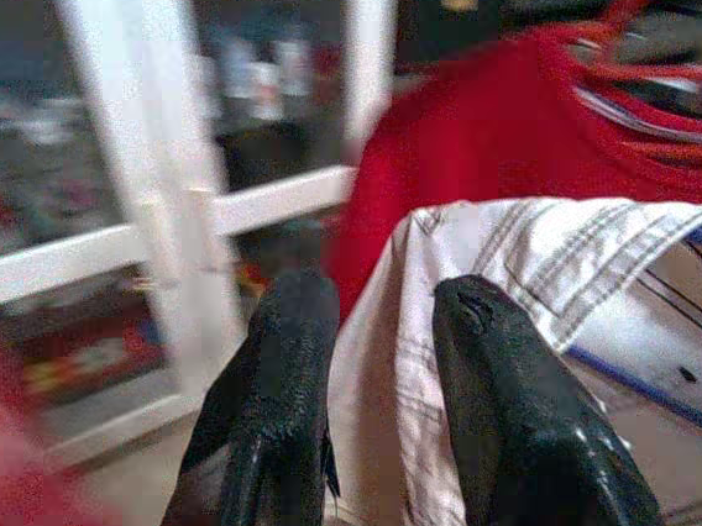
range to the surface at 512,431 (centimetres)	6.2
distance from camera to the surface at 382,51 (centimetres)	76.1
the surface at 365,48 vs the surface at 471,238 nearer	surface at 471,238
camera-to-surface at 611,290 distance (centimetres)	19.9
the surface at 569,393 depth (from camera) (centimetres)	6.5
